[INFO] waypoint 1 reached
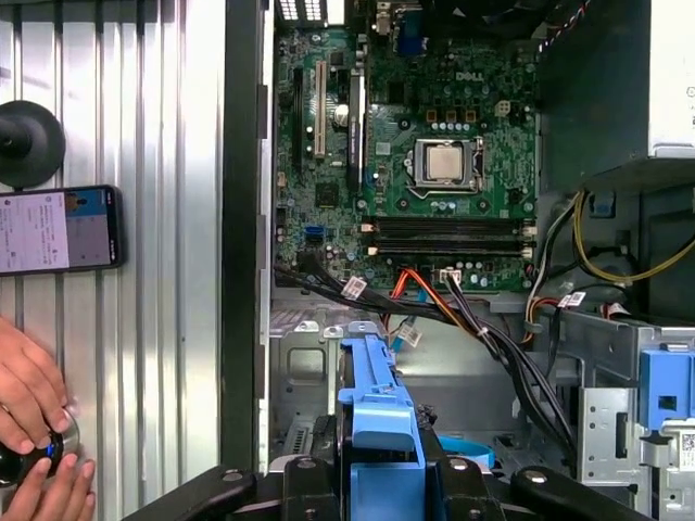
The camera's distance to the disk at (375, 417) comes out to 12.3 cm.
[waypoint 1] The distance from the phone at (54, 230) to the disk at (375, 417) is 40.6 cm.
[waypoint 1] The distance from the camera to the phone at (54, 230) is 40.2 cm.
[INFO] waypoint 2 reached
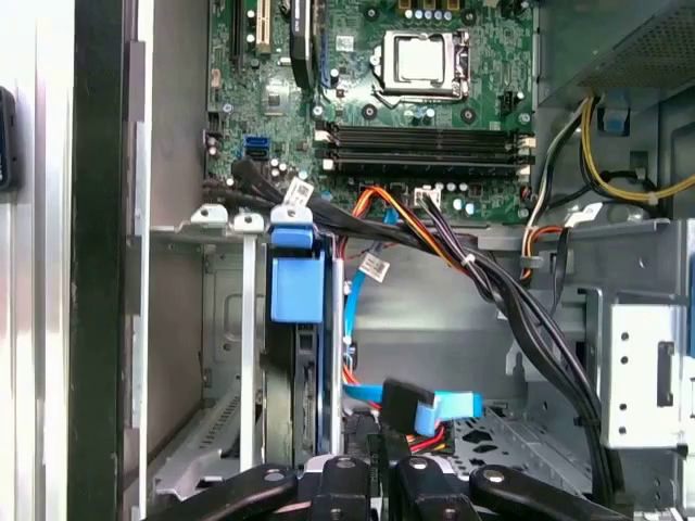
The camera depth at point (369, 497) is 9.5 cm.
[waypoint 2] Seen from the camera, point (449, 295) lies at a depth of 34.0 cm.
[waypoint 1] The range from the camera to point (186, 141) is 41.5 cm.
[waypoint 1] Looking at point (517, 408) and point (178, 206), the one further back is point (178, 206).
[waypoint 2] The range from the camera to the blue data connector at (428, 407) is 13.4 cm.
